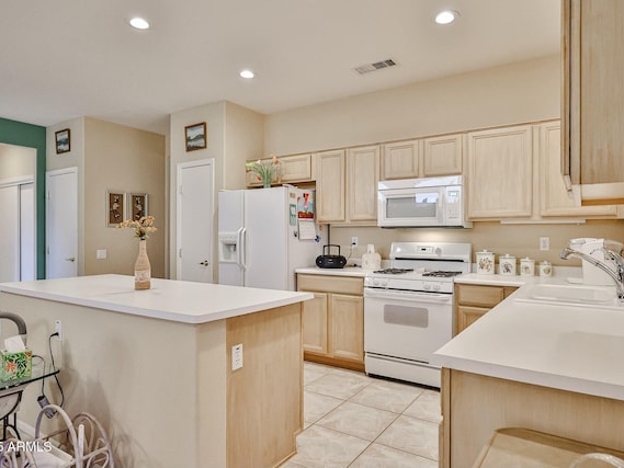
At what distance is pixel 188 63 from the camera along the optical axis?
3.51 metres

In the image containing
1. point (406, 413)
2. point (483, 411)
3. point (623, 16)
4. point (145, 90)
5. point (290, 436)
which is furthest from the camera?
point (145, 90)

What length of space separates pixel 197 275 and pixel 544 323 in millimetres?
3838

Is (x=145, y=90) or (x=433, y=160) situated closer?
(x=433, y=160)

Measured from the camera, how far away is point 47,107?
4.79m

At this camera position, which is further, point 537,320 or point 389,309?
point 389,309

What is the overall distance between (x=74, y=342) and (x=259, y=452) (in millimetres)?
1195

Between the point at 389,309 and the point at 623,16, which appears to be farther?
the point at 389,309

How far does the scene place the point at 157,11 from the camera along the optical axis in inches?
107

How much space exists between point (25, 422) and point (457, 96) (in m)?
4.20

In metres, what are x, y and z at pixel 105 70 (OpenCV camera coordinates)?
(-1.89, -1.50, 3.71)

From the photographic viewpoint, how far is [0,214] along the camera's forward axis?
21.6 feet

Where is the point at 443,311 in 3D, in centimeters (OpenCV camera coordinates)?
(103, 61, 307)

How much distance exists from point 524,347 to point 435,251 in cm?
260

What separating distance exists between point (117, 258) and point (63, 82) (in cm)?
236

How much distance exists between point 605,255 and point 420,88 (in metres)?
2.35

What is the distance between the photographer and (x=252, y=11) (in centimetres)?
270

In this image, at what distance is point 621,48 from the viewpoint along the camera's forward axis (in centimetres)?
78

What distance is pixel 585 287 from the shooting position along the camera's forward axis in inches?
99.1

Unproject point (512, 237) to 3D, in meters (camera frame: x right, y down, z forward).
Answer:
(1.77, 0.03, 3.45)

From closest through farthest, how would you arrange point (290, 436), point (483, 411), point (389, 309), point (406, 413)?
1. point (483, 411)
2. point (290, 436)
3. point (406, 413)
4. point (389, 309)

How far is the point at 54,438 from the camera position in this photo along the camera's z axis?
2364mm

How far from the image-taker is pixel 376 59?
3.40 metres
